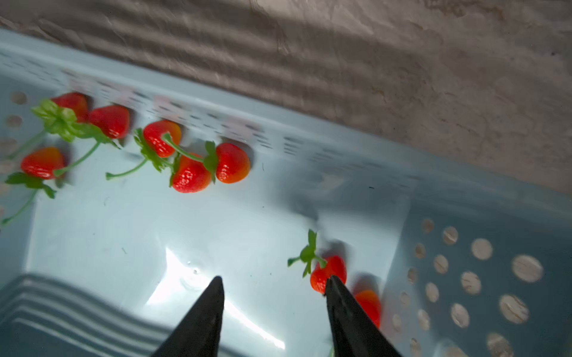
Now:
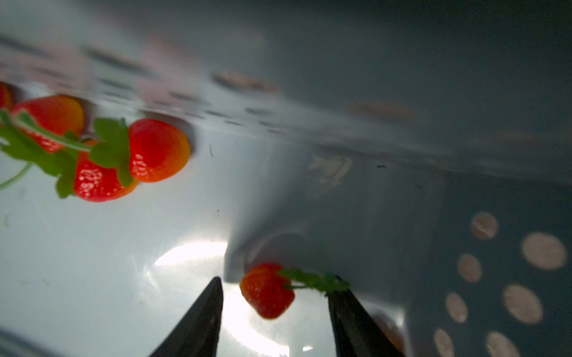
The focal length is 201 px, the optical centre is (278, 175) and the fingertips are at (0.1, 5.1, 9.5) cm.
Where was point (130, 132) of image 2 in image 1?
[219, 150]
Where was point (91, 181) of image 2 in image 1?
[188, 178]
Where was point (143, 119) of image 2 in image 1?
[224, 142]
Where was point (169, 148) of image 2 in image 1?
[241, 162]
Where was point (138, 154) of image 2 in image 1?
[225, 165]
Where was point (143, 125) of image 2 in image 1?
[226, 147]
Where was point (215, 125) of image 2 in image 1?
[267, 150]
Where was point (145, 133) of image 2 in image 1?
[228, 152]
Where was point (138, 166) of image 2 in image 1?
[225, 172]
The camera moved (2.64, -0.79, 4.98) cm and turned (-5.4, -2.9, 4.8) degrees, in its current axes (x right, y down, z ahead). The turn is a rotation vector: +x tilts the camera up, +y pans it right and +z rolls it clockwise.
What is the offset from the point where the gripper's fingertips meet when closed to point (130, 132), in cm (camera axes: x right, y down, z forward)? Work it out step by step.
In image 1: (219, 150)
Lens distortion: small
Without the rotation = (219, 150) rotated by (5.4, 2.9, -4.8) degrees = (226, 136)
Shift in x = 226 - 130 = 96 px
Pixels from centre = 226 - 278 = -52 px
Depth = (focal length × move right - pixels from centre × move ahead) / shift = (201 × 2.64 - (-52) × 4.98) / 96 = (530.64 - (-258.96)) / 96 = 789.6 / 96 = 8.2 cm
Right of the camera = (x - centre x) × depth / focal length = (130 - 278) × 8.2 / 201 = -6.0 cm
Down from the camera = (y - centre y) × depth / focal length = (132 - 175) × 8.2 / 201 = -1.8 cm
Offset = (right, down, depth) - fingertips = (-6.0, -1.8, 8.2) - (0.1, 5.1, 9.5) = (-6.1, -6.9, -1.3) cm
If I closed now, would that point be between the fingertips? no
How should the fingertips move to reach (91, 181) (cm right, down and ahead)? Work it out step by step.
In image 1: (188, 178)
Lens distortion: small
Without the rotation = (188, 178) rotated by (5.4, 2.9, -4.8) degrees = (200, 166)
Shift in x = 200 - 91 = 109 px
Pixels from centre = 200 - 278 = -78 px
Depth = (focal length × move right - pixels from centre × move ahead) / shift = (201 × 2.64 - (-78) × 4.98) / 109 = (530.64 - (-388.44)) / 109 = 919.08 / 109 = 8.4 cm
Right of the camera = (x - centre x) × depth / focal length = (91 - 278) × 8.4 / 201 = -7.8 cm
Down from the camera = (y - centre y) × depth / focal length = (181 - 175) × 8.4 / 201 = 0.3 cm
Offset = (right, down, depth) - fingertips = (-7.8, 0.3, 8.4) - (0.1, 5.1, 9.5) = (-7.9, -4.8, -1.1) cm
If I closed now, would that point be between the fingertips? no
